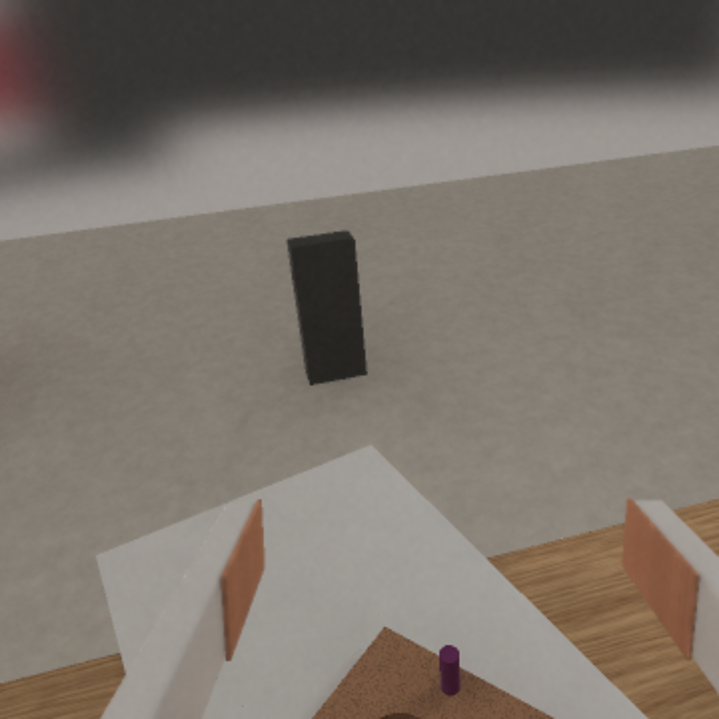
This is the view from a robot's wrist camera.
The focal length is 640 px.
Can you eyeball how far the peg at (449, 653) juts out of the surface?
3.2 cm.
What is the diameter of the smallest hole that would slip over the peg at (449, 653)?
1.2 cm.
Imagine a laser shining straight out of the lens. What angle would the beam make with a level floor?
28°.
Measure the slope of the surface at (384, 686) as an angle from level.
0°.
